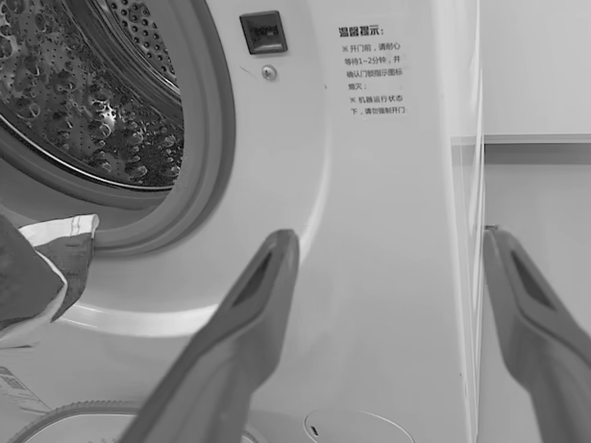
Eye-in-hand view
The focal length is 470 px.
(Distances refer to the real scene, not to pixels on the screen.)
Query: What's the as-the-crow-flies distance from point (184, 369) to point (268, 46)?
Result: It's about 0.218 m.
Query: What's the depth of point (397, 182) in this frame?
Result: 0.263 m.
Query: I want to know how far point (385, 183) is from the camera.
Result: Approximately 0.266 m.
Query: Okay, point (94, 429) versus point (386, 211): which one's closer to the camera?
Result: Point (386, 211) is in front.
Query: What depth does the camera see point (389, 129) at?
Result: Somewhere near 0.246 m.
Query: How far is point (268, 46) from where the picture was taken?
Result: Somewhere near 0.261 m.
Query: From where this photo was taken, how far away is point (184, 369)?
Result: Around 0.077 m.
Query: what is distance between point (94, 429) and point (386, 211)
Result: 0.402 m
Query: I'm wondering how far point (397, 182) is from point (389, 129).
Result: Best guess: 0.033 m.
